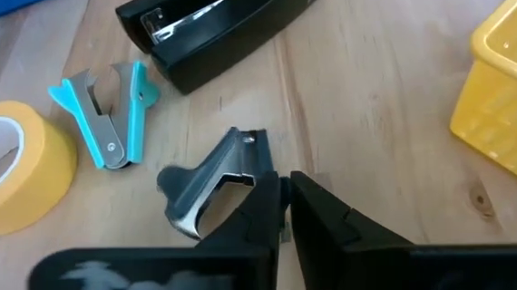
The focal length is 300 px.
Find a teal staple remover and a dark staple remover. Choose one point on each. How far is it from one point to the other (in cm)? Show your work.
Teal staple remover: at (113, 130), depth ≈ 14.4 cm
Dark staple remover: at (237, 162), depth ≈ 13.1 cm
Difference across the image ≈ 6.3 cm
Depth difference = 14.4 − 13.1 = 1.3 cm
Distance = √(difference across the image² + depth difference²) = √(6.3² + 1.3²) = 6.4 cm
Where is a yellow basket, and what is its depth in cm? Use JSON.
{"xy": [502, 120], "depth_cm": 10.7}
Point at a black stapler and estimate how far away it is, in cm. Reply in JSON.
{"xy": [200, 21], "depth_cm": 15.3}
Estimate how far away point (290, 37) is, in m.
0.178
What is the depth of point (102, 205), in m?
0.142
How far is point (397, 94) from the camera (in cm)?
15.2
